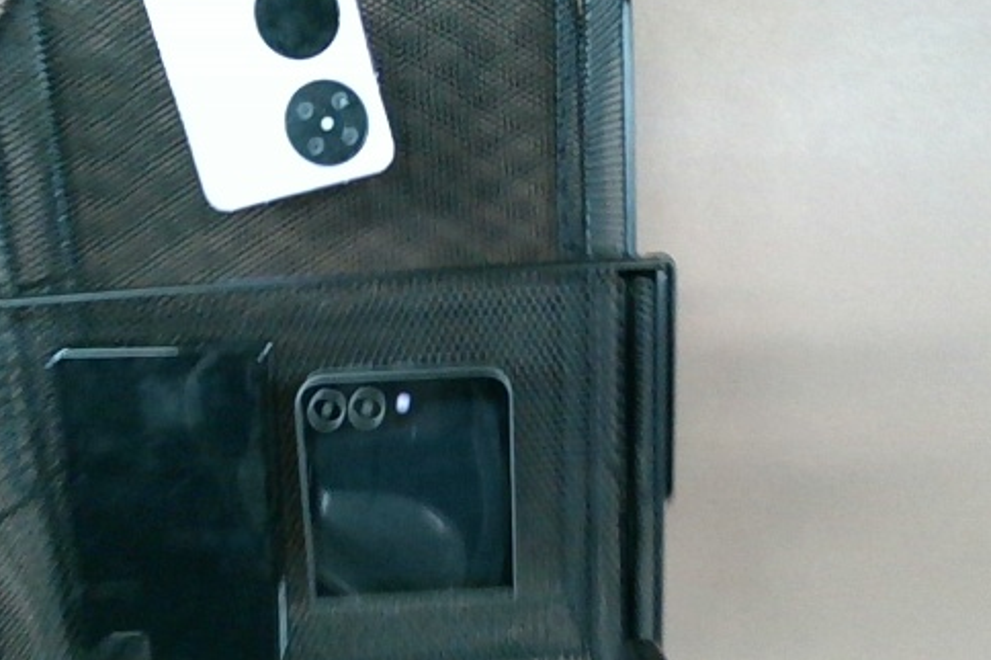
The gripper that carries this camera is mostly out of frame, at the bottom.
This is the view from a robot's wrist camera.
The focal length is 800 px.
From the wrist camera view, how far is the slab @ (164, 511) from the fingertips? [inches] Just the number. 5.4
